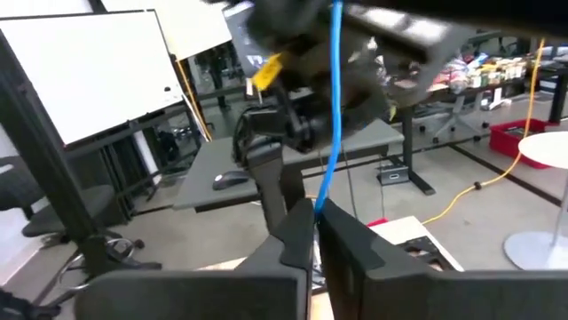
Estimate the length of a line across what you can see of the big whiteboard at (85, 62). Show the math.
Real size ≈ 114.1 cm
Endpoints: (32, 83), (160, 34)
Apparent size = √((160 - 32)² + (83 - 34)²) = 137 px
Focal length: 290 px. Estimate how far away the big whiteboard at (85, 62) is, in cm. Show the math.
Distance from the camera = focal length · real size / apparent size = 290 · 114.1 / 137 = 241.5 cm
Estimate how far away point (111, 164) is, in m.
2.564
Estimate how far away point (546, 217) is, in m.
1.806
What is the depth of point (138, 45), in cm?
259.1
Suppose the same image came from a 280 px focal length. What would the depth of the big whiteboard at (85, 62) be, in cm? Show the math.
Distance from the camera = focal length · real size / apparent size = 280 · 114.1 / 137 = 233.2 cm
